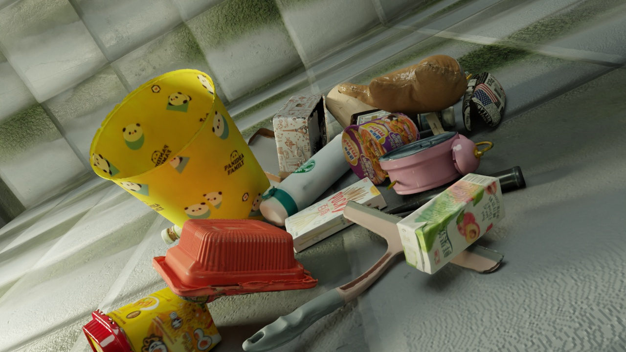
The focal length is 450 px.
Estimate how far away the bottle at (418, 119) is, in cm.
85.2
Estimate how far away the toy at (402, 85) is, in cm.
78.4
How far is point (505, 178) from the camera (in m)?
0.58
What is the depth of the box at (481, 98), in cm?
77.8
